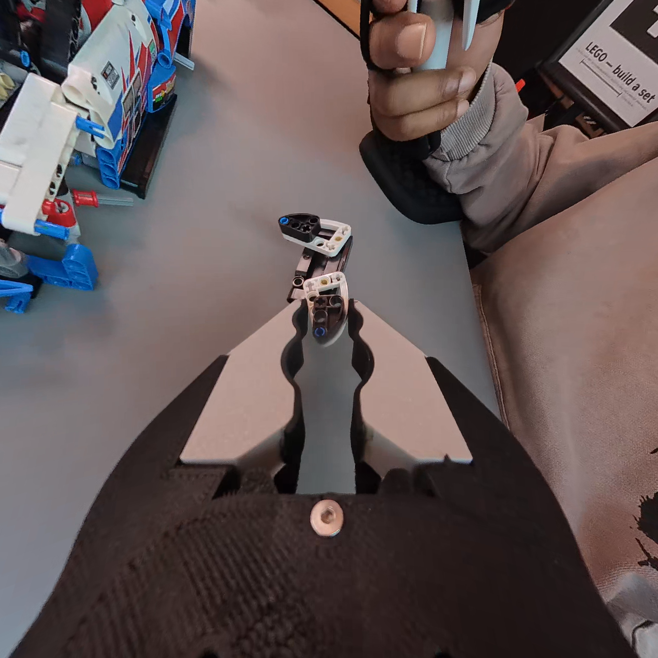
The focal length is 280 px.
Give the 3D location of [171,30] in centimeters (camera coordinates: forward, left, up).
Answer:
(16.6, 9.4, 17.9)

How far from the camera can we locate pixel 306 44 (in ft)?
1.150

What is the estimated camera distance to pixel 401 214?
0.976 feet

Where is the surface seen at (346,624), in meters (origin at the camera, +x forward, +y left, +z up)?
(0.039, -0.002, -0.042)

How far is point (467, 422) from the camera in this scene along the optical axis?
7.3 cm

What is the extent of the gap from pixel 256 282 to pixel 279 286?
15 mm

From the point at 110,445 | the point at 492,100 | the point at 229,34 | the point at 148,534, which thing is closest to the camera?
the point at 148,534

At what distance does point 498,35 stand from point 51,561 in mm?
348

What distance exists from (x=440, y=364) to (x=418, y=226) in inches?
10.02

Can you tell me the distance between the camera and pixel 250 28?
0.971 ft

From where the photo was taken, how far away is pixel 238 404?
77mm

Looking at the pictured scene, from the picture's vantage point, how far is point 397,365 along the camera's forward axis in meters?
0.091

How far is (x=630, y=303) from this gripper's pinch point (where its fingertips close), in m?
0.227

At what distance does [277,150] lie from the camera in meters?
0.236

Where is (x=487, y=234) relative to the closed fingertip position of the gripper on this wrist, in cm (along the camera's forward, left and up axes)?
(20.1, -20.4, 10.7)

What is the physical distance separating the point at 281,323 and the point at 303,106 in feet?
0.946

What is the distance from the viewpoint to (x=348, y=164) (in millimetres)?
285

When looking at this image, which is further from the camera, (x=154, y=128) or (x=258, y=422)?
(x=154, y=128)

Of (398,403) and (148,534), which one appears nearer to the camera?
(148,534)

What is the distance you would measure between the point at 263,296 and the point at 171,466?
0.120m

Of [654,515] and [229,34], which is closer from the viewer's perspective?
[654,515]

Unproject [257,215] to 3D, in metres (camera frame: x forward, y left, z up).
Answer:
(0.195, 0.051, 0.080)

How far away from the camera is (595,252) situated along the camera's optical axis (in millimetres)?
231

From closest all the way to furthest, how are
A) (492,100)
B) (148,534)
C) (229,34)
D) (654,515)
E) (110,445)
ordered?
(148,534), (110,445), (654,515), (492,100), (229,34)

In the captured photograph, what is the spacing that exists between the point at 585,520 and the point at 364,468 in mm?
153

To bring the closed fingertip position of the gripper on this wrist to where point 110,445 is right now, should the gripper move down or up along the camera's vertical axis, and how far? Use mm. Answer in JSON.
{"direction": "down", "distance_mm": 60}

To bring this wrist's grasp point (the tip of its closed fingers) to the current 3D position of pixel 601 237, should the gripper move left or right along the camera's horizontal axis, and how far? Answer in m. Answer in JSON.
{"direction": "right", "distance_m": 0.229}
